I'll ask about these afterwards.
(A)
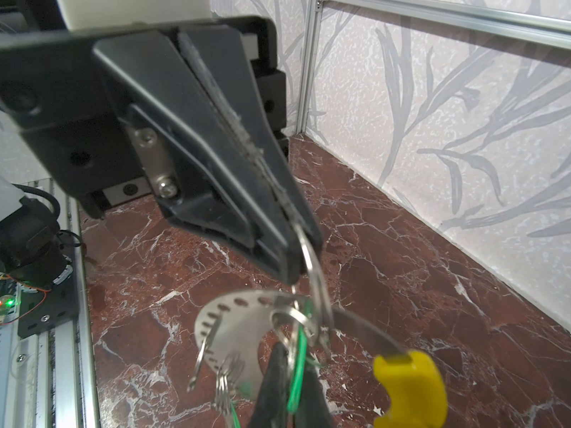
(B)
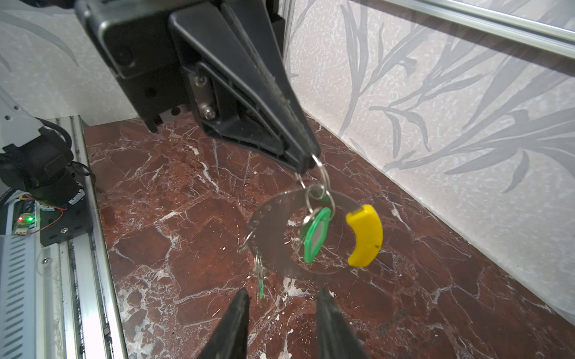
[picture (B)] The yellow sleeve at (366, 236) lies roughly 0.064 m from the fingertips.
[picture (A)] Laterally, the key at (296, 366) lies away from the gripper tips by 0.004 m to the right.
